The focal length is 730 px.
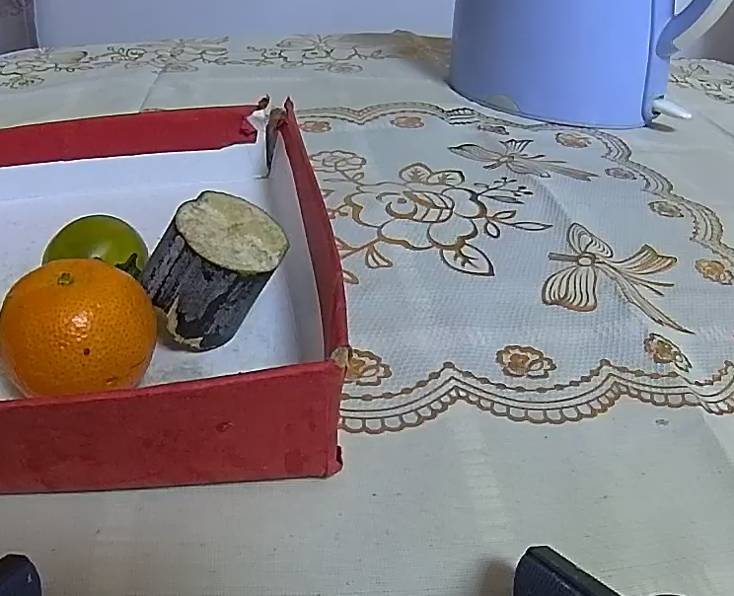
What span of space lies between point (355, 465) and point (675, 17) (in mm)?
391

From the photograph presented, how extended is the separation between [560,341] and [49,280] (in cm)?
15.7

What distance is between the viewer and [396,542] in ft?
0.529

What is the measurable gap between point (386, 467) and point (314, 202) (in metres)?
0.093

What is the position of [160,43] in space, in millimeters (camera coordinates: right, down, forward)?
(-172, -223, 595)

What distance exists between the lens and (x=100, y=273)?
0.186m

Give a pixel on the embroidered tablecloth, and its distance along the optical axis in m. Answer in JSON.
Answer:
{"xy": [581, 282], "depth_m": 0.268}

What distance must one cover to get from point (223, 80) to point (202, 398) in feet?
1.253

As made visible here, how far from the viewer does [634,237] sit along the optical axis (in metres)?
0.306

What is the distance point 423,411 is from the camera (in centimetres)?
20.2

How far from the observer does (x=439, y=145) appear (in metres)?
0.387

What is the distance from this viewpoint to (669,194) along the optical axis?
0.353m

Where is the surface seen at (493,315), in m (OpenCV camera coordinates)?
(0.043, 0.005, 0.246)

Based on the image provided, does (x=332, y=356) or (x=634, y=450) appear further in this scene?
(x=634, y=450)

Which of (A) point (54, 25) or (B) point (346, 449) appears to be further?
(A) point (54, 25)

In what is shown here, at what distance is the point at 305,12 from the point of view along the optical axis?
1092mm

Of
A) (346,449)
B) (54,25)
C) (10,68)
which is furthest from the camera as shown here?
(54,25)

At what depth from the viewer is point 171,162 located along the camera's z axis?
0.309 m
